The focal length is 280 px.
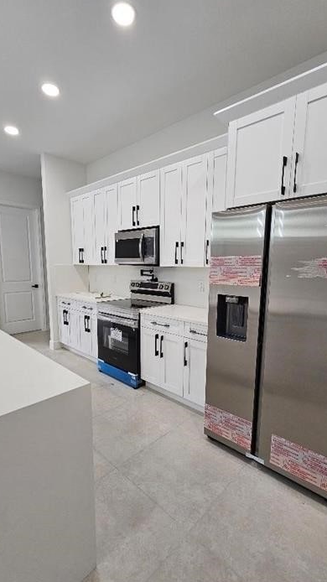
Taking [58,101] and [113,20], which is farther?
[58,101]

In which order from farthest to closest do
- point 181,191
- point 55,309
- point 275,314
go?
point 55,309, point 181,191, point 275,314

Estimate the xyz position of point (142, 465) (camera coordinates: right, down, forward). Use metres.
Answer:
(-0.15, 1.27, 1.96)

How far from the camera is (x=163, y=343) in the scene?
110 inches

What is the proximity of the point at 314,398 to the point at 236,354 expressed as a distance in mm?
539

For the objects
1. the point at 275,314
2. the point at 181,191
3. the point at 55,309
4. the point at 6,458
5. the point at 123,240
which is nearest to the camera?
the point at 6,458

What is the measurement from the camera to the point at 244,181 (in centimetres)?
201

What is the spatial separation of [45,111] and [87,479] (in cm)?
352

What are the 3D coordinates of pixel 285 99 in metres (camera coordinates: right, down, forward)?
(0.79, -1.25, 1.87)

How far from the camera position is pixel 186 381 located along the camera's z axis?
2627 millimetres

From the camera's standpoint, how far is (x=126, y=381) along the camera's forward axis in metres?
3.22

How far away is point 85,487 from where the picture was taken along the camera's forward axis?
46.1 inches

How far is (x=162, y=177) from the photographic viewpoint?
3077mm

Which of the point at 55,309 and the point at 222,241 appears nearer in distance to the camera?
the point at 222,241

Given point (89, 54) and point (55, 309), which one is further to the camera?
point (55, 309)

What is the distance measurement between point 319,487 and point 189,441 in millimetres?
932

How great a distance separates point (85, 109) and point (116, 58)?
0.90 metres

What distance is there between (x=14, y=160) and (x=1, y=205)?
92cm

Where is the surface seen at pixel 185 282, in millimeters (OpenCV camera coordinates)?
(261, -100, 3294)

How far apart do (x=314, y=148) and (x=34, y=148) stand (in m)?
3.86

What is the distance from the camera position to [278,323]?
5.86 ft

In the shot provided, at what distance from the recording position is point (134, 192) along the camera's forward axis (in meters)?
3.41

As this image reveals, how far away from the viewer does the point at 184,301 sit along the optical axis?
3321mm
